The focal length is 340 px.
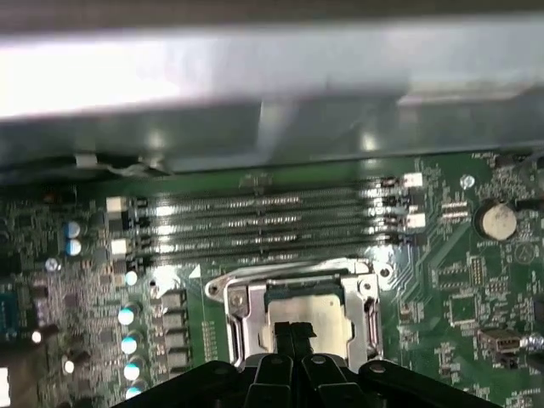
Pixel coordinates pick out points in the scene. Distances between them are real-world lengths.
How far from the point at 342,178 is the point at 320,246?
3.9 centimetres

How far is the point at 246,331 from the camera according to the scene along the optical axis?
177 mm

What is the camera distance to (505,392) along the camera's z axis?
0.636 feet

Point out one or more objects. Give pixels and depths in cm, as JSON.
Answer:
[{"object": "cpu", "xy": [316, 316], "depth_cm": 17.8}]

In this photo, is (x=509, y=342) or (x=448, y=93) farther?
(x=509, y=342)

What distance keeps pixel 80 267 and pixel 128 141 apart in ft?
0.316

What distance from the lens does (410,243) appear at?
0.571ft

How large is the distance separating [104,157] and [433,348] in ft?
0.647

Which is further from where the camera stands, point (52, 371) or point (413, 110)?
point (52, 371)

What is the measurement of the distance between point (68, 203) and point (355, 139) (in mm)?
148

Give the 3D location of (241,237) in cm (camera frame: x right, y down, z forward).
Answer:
(-1.5, 1.6, 18.0)

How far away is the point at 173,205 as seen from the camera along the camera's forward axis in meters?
0.177

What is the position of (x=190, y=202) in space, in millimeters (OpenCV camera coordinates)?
(-42, -3, 178)

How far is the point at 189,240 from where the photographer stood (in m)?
0.179

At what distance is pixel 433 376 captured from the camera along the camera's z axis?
19.0 cm

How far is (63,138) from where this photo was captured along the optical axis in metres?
0.103

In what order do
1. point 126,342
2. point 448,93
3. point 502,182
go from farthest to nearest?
point 502,182, point 126,342, point 448,93

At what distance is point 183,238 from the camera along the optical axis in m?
0.178
